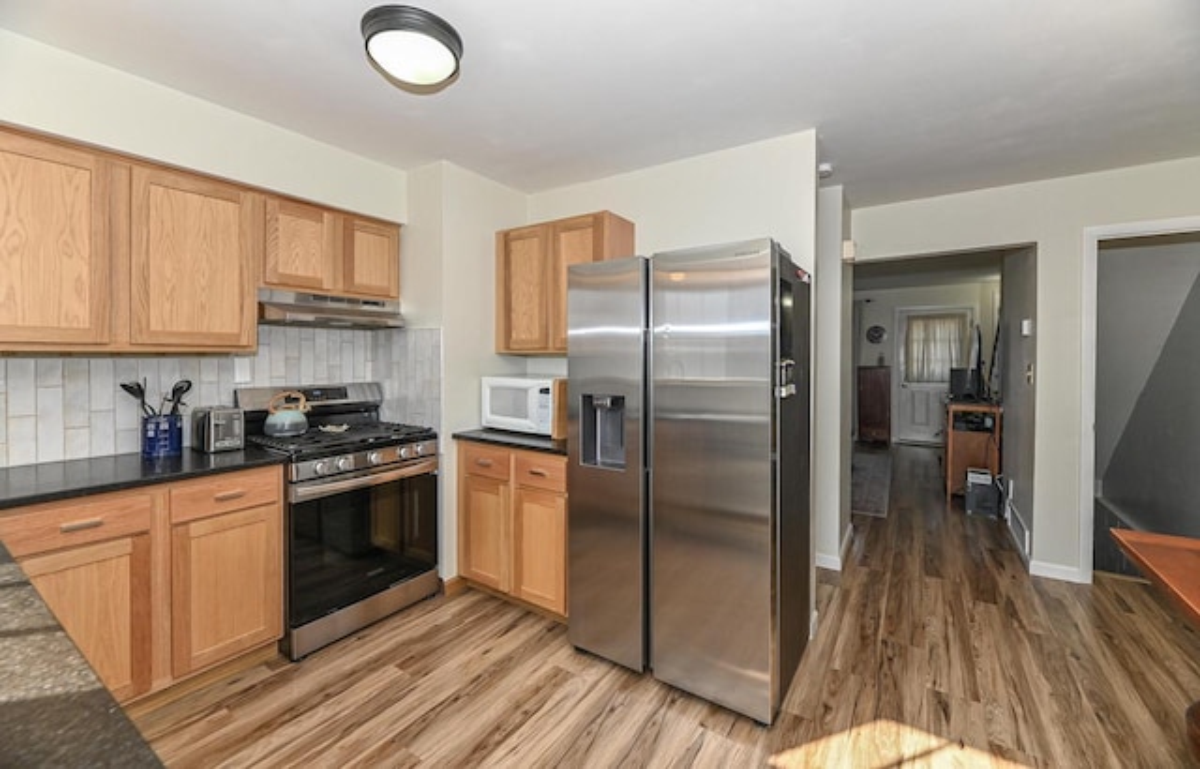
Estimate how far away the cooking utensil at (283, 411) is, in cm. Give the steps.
Edges: (285, 390), (285, 437)
Real size ≈ 25.1 cm
Apparent size = 437 − 390 = 47 px
Focal length ≈ 540 px
Depth = focal length × real size ÷ apparent size = 540 × 25.1 ÷ 47 = 288.4 cm
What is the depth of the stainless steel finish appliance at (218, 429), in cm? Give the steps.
Edges: (190, 429), (245, 429)
Real size ≈ 25.5 cm
Apparent size = 245 − 190 = 55 px
Depth = focal length × real size ÷ apparent size = 540 × 25.5 ÷ 55 = 250.4 cm
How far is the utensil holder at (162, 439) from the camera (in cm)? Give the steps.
Edges: (162, 414), (162, 458)
Real size ≈ 20.0 cm
Apparent size = 458 − 414 = 44 px
Depth = focal length × real size ÷ apparent size = 540 × 20.0 ÷ 44 = 245.5 cm
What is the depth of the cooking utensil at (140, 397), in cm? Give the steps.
Edges: (128, 382), (156, 416)
Real size ≈ 20.1 cm
Apparent size = √((156 − 128)² + (416 − 382)²) = 44 px
Depth = focal length × real size ÷ apparent size = 540 × 20.1 ÷ 44 = 246.7 cm
